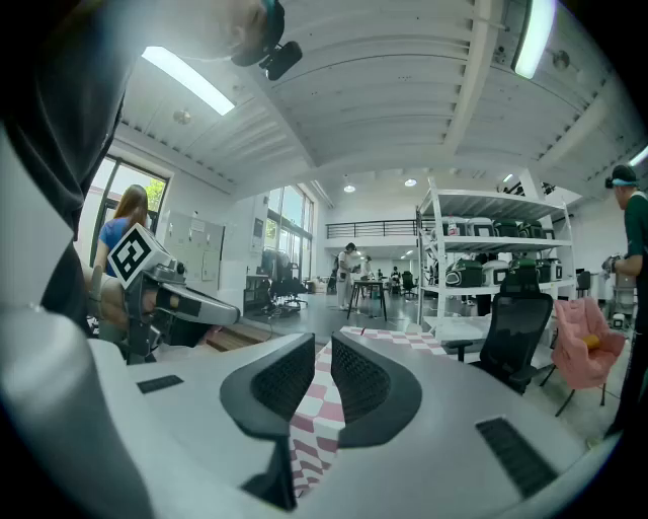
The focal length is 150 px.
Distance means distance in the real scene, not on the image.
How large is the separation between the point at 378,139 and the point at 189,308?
244.3 centimetres

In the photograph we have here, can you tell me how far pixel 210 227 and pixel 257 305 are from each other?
205.0 centimetres

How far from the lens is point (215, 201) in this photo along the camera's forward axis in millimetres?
2507

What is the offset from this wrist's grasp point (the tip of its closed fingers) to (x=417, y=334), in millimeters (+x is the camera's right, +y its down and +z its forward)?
(621, 436, 730)

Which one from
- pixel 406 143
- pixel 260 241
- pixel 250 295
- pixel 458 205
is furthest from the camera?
pixel 260 241

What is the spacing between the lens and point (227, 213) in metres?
2.809

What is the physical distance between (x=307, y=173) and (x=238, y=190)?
1634 millimetres

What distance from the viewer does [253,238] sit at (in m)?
3.557

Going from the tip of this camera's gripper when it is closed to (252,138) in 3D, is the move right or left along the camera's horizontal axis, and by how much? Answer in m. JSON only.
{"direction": "left", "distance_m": 0.956}

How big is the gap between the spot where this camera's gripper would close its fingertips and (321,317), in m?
3.030

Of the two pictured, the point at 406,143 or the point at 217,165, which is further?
the point at 217,165

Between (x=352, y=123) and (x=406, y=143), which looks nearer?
(x=352, y=123)

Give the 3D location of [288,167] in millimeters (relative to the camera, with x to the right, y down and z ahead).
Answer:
(-591, -1549, 2353)

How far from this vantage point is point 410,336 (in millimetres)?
815

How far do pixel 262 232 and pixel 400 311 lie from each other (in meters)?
3.983

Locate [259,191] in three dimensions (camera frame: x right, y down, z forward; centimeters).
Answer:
(-122.4, -131.0, 270.7)

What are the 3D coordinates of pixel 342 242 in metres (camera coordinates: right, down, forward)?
(0.835, -0.656, 6.311)

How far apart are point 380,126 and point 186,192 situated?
3.082 m

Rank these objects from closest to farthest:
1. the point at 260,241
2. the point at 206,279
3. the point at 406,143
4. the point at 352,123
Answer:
the point at 352,123, the point at 406,143, the point at 206,279, the point at 260,241

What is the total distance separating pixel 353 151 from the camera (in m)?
1.940

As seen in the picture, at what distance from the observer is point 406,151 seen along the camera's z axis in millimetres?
1676

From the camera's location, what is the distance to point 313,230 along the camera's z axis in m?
6.283

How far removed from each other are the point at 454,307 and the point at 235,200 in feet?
19.888

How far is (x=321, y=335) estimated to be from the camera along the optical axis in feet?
6.751

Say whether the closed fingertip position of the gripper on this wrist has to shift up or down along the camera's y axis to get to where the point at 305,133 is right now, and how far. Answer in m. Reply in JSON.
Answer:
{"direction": "up", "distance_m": 1.698}

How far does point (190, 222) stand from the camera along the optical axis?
1.763 metres

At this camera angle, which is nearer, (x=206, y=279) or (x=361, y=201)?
(x=206, y=279)
